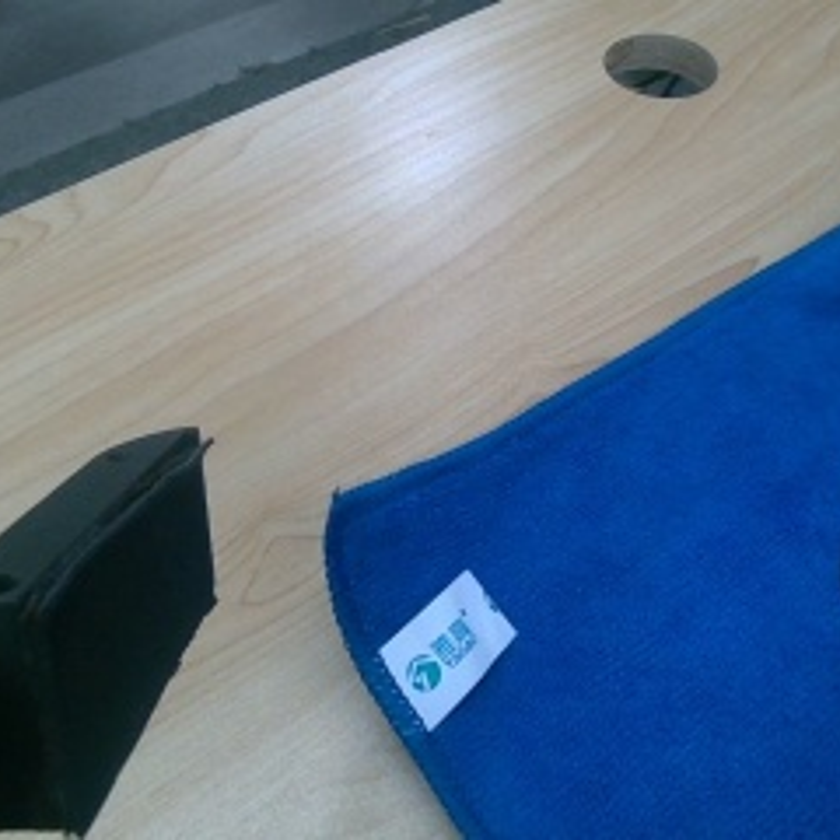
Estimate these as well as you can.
Query: Check whether the width of the small white label is under 9 millimeters.
Result: nope
